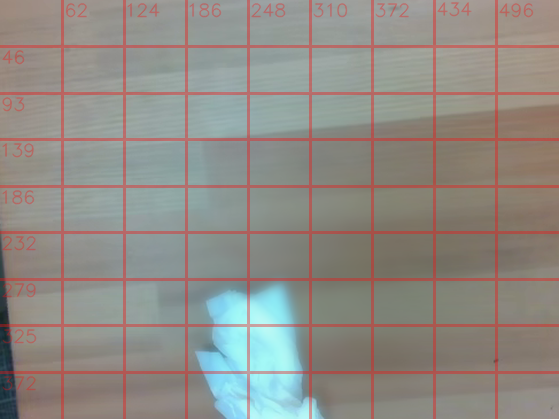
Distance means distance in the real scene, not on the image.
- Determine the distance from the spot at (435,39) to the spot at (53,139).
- Roughly 28.0 centimeters.
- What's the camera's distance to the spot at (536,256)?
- It's about 49.2 centimeters away.
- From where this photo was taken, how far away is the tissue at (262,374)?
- Depth: 48.6 centimeters.
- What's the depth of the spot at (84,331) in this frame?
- 49.7 centimeters from the camera.
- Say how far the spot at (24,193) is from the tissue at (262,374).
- Best guess: 21.2 centimeters.
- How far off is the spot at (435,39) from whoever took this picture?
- Roughly 48.7 centimeters.
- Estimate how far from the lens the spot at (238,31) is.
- Roughly 48.9 centimeters from the viewpoint.
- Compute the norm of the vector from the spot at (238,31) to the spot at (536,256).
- They're about 26.6 centimeters apart.
